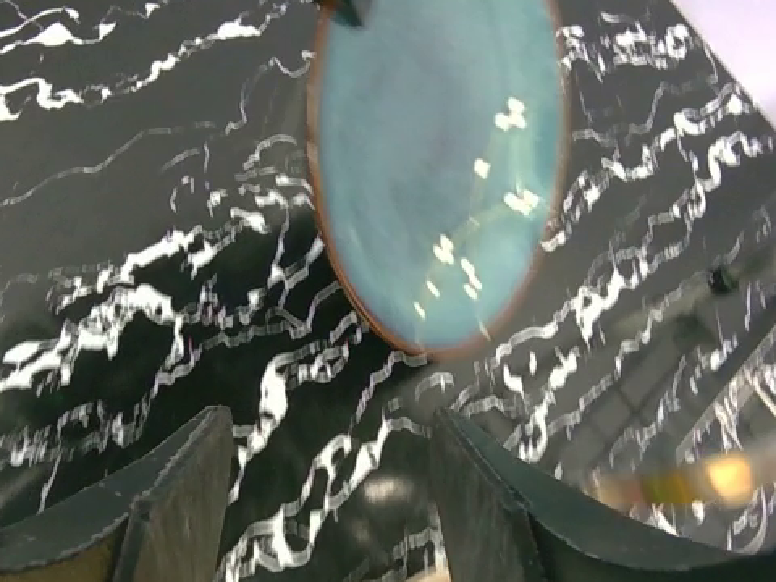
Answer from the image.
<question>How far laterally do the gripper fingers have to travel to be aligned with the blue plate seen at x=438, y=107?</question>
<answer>Measured sideways from the fingers, the position of the blue plate seen at x=438, y=107 is 4.9 centimetres right.</answer>
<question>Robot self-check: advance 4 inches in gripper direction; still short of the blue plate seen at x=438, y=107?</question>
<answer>yep</answer>
